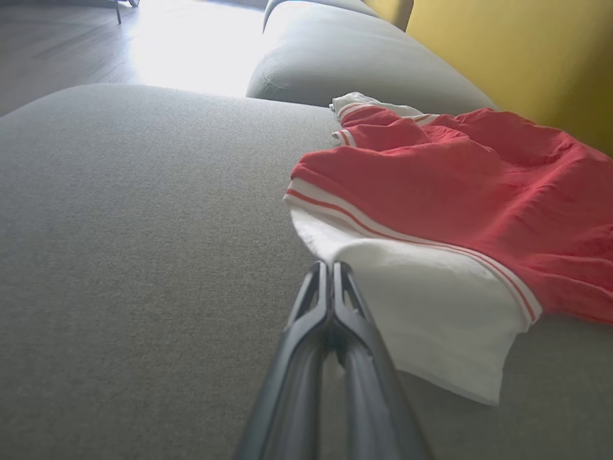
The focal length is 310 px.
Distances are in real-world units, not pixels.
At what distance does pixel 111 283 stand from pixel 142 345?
4.1 centimetres

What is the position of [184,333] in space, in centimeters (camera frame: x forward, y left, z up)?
(15.5, 5.8, -5.0)

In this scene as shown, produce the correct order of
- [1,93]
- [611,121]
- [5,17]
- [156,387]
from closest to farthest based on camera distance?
[156,387]
[611,121]
[1,93]
[5,17]

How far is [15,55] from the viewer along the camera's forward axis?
123.9 centimetres

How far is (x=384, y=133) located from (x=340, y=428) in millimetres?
239

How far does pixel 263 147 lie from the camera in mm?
280

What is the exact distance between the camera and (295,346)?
0.234 ft

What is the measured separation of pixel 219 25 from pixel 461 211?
235.5cm

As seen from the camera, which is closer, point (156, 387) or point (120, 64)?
point (156, 387)

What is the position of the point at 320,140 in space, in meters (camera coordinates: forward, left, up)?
(0.305, -0.013, 0.088)

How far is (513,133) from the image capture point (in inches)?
12.87

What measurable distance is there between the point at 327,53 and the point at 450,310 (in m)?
0.681

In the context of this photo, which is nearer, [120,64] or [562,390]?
[562,390]

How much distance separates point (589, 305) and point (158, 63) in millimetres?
1667

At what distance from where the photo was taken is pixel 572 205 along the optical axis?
0.236m

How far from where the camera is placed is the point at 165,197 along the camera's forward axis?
217 mm

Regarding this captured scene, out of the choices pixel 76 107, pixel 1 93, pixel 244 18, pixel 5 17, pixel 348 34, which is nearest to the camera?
pixel 76 107

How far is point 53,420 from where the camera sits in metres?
0.127

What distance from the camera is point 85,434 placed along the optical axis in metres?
0.125

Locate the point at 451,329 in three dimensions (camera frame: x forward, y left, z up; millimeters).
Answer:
(139, -66, -45)

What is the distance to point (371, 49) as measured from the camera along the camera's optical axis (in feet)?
2.555

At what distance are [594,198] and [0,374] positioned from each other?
15.70 inches

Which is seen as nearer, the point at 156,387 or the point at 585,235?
the point at 156,387
